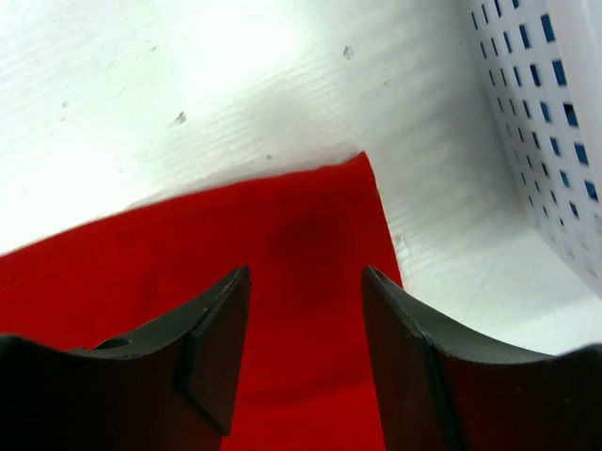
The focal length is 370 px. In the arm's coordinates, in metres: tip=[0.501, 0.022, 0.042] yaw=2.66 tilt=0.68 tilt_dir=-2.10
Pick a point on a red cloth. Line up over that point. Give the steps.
Red cloth: at (306, 229)
Going straight down, the gripper lands at: (303, 257)
Gap right in the picture ~ 0.002 m
Gap up in the picture ~ 0.014 m
Picture right, in the arm's axes = (cos(yaw), sin(yaw)) = (cos(2.66), sin(2.66)) = (-0.886, 0.463)
Picture up, in the arm's axes = (-sin(yaw), cos(yaw)) = (-0.463, -0.886)
Move = gap right * picture right + gap up * picture up = 0.002 * (-0.886, 0.463) + 0.014 * (-0.463, -0.886) = (-0.008, -0.011) m
Target = tip + move = (0.501, 0.022) + (-0.008, -0.011) = (0.493, 0.011) m
Length of the move = sqrt((-0.008)**2 + (-0.011)**2) = 0.014 m
Lined up before moving (within 0.02 m)? 0.014 < 0.02, so yes
